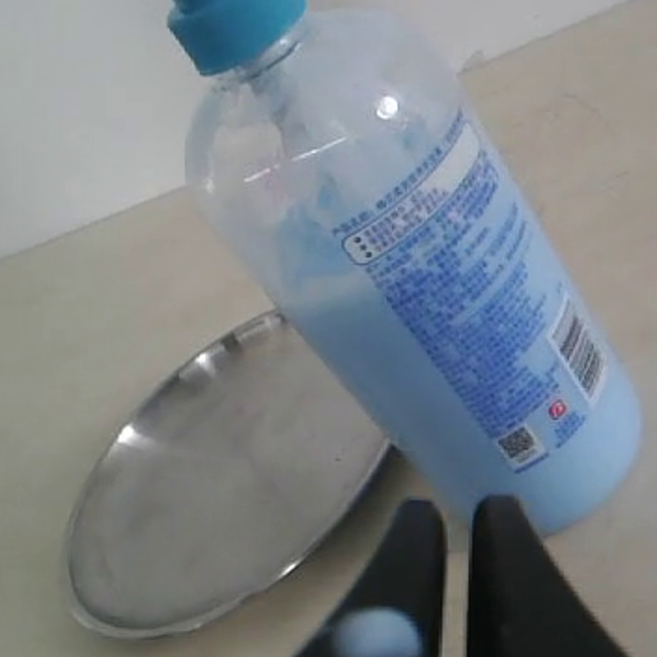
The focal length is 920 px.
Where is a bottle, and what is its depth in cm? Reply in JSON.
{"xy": [346, 168], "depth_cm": 22.8}
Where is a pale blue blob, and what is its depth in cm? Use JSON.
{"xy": [376, 641], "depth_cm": 8.1}
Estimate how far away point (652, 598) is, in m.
0.271
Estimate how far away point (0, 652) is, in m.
0.396
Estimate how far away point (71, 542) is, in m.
0.418
